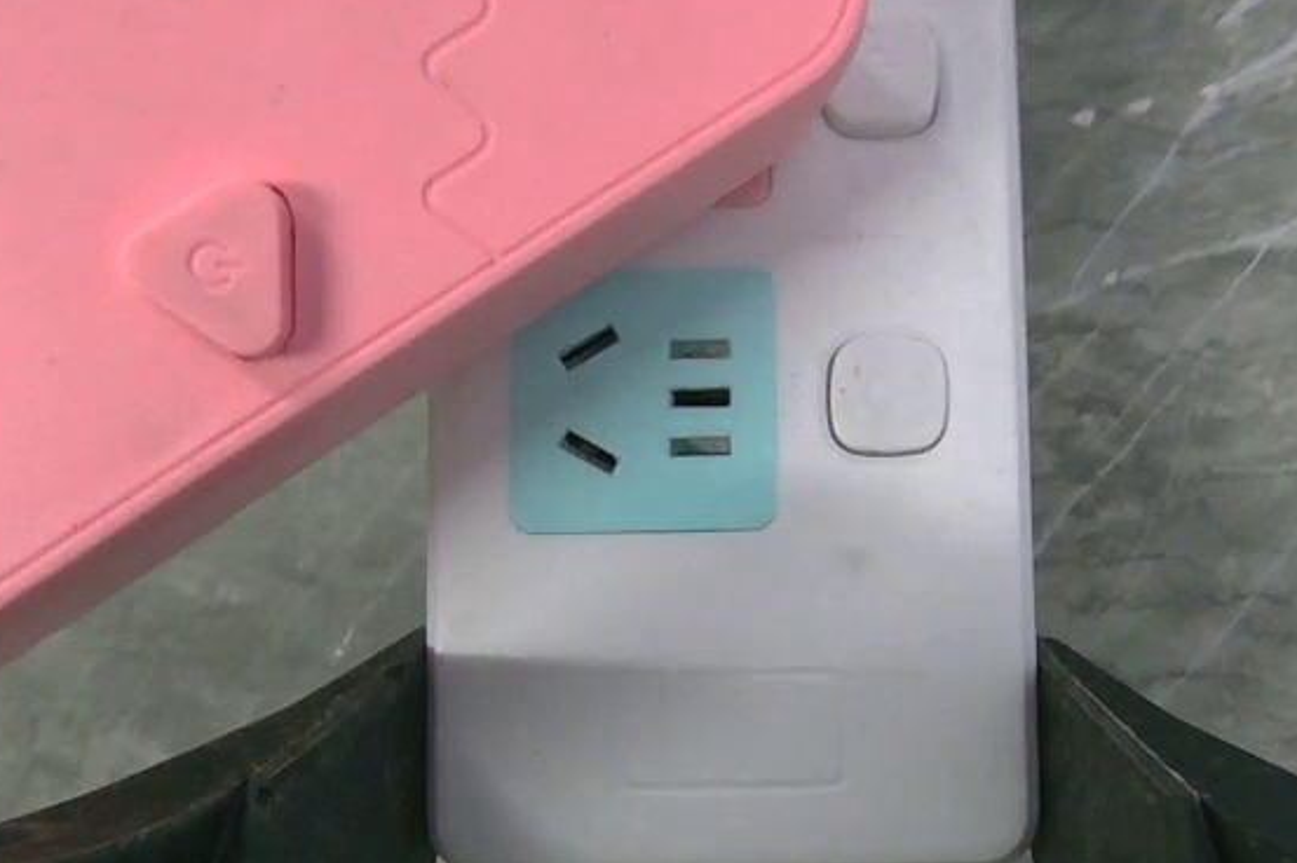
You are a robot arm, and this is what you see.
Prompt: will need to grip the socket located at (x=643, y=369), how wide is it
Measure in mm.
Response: 32 mm

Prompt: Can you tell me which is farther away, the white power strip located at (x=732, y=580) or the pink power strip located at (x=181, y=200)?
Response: The white power strip

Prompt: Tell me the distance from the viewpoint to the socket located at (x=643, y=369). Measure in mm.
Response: 123 mm

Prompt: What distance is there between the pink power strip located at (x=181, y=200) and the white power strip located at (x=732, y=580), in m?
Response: 0.067 m

